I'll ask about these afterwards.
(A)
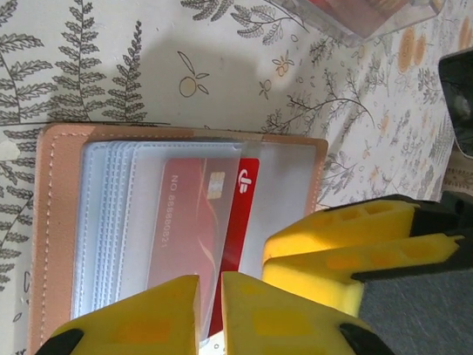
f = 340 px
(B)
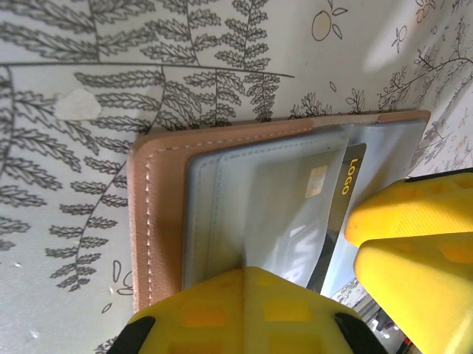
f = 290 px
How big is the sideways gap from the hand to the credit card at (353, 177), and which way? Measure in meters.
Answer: right by 0.046 meters
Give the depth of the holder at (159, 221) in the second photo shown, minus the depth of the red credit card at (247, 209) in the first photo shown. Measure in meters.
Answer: -0.090 meters
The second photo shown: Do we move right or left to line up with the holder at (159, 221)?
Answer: left
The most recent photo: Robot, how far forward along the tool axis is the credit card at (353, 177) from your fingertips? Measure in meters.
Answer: 0.038 meters
